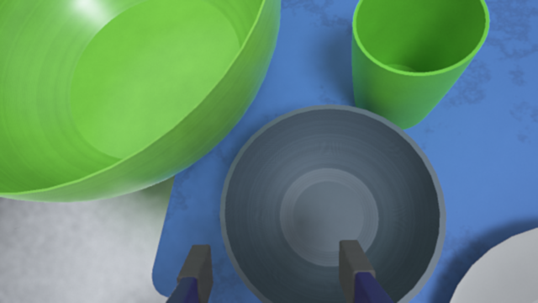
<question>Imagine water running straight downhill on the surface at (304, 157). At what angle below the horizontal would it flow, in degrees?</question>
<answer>47°</answer>
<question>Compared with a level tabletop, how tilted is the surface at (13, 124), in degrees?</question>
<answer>59°</answer>
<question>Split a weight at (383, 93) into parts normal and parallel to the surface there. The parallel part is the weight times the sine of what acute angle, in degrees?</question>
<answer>88°</answer>
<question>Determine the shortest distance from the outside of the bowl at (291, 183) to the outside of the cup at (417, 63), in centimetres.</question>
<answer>0.9cm</answer>
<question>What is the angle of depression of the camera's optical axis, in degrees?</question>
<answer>69°</answer>
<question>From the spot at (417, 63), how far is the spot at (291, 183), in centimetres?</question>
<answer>12.6cm</answer>
